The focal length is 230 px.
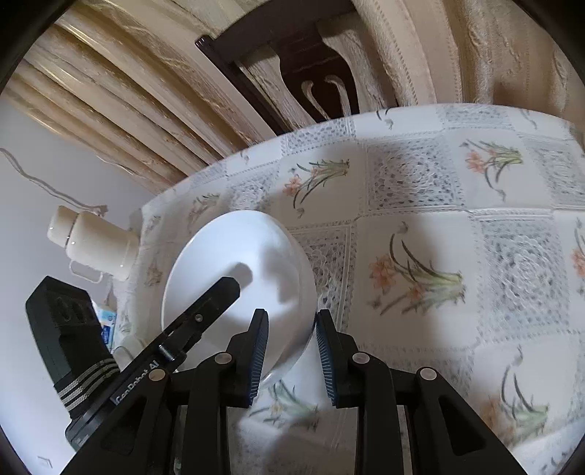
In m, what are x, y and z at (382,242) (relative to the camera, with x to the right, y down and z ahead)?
(0.072, -0.013, 0.174)

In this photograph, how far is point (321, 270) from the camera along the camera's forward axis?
7.59 inches

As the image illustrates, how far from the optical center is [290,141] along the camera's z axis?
0.876 feet

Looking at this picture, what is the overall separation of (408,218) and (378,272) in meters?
0.053

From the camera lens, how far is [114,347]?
36.1 cm

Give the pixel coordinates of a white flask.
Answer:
[91,245]

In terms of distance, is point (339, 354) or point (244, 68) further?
point (244, 68)

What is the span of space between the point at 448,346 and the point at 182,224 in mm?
393

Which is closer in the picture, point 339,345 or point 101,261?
point 339,345

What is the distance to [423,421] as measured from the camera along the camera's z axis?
4.8 cm

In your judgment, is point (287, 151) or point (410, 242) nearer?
point (410, 242)

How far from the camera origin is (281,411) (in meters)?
0.159

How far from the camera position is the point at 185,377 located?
7.1 centimetres

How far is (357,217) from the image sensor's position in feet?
0.634

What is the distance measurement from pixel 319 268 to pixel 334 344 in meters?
0.109

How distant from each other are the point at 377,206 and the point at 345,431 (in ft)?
0.618

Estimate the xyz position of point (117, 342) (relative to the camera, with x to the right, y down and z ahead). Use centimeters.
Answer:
(-38.8, 18.6, 35.8)

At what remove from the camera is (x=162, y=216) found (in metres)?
0.414
